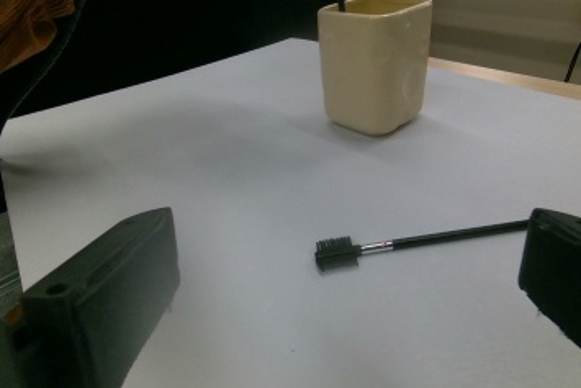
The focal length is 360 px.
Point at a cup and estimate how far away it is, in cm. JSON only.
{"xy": [372, 36], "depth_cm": 28.6}
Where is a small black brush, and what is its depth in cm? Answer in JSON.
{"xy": [336, 254], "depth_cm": 22.4}
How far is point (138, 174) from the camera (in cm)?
33.1
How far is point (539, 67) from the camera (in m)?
1.30
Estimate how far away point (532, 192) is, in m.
0.26
